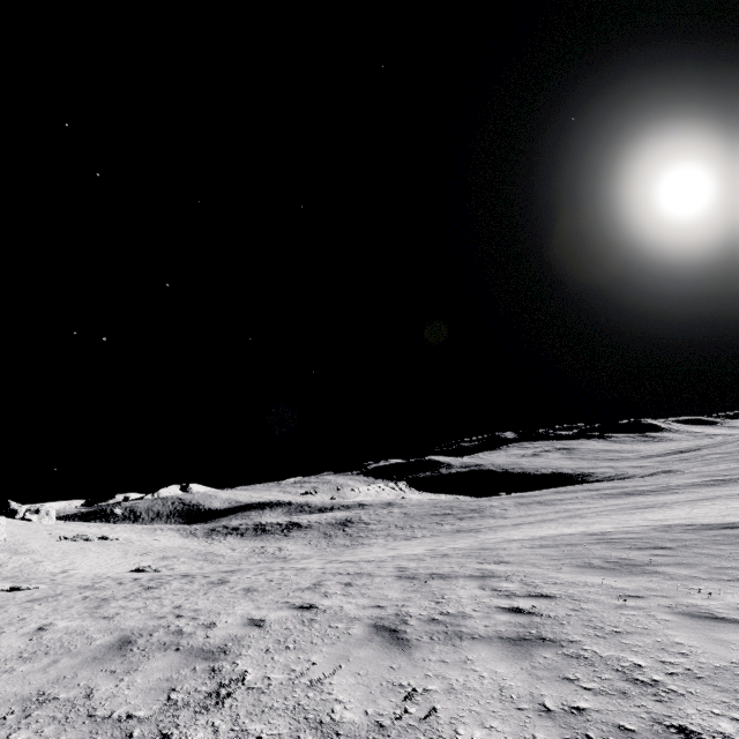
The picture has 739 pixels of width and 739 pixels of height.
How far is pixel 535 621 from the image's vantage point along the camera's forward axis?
5023 mm

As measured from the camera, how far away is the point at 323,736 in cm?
303

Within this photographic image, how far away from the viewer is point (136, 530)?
60.5 metres

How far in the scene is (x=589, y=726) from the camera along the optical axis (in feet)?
9.32

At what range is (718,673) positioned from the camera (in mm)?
3330

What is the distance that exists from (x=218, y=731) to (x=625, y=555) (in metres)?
9.86

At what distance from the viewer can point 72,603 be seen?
31.0ft

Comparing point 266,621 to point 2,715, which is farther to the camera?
point 266,621

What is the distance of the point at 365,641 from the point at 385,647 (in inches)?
14.2

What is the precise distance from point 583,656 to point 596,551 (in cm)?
768

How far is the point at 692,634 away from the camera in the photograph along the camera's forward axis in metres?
4.18

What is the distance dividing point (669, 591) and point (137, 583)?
14.8m

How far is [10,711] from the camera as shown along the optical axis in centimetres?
389

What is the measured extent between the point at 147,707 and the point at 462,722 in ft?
10.3

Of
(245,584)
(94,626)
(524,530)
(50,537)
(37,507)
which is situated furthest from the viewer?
(37,507)

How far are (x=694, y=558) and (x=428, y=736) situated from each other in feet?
28.5

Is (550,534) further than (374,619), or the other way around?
(550,534)

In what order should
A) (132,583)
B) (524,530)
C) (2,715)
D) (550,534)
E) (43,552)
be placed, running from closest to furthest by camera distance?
(2,715) → (132,583) → (550,534) → (524,530) → (43,552)

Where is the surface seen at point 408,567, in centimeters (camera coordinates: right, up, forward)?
(113, -577, 1076)

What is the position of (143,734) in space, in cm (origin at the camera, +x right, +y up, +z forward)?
(-200, -324, 327)

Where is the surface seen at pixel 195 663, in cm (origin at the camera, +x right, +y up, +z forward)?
(-220, -373, 469)

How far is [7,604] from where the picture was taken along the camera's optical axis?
31.9 ft

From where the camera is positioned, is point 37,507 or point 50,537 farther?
point 37,507
